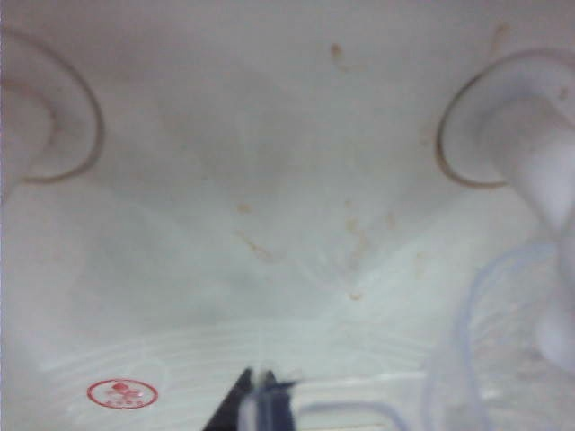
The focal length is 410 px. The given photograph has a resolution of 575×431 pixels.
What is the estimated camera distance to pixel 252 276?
0.385 feet

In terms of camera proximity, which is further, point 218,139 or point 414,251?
point 414,251

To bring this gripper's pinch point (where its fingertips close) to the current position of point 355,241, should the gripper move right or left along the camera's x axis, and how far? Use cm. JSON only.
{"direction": "right", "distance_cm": 2.6}

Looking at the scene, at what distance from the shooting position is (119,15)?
7.0 cm

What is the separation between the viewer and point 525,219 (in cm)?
11.5

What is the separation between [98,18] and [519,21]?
0.077 meters

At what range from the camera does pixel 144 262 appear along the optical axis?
108 millimetres

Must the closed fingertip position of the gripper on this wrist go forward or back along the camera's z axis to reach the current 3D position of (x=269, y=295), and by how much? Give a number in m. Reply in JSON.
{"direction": "forward", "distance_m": 0.029}

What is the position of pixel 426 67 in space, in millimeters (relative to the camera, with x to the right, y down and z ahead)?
(26, -30, 82)

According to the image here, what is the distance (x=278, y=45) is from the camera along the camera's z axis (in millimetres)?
76

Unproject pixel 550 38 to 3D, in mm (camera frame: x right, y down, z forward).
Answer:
(50, -35, 80)

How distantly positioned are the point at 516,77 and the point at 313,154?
0.148ft

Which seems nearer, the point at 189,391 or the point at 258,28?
the point at 258,28

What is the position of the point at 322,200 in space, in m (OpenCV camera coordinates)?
(0.007, -0.004, 0.102)

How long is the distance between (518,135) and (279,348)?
100 mm

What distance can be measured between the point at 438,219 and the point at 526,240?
0.030m

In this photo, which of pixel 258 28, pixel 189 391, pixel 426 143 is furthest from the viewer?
pixel 189 391

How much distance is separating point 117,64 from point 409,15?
54 millimetres

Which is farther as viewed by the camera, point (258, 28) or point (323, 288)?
point (323, 288)

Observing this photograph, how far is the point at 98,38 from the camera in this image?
72mm

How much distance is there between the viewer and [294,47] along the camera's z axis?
7.6cm

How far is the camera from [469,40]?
0.079 meters

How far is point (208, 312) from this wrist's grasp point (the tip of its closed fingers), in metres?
0.036

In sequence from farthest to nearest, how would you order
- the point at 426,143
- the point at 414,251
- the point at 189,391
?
1. the point at 189,391
2. the point at 414,251
3. the point at 426,143

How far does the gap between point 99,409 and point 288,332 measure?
8.1 centimetres

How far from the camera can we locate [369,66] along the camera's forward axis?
0.081m

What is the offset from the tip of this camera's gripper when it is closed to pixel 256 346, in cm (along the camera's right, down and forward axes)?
(-0.4, 0.7, 4.6)
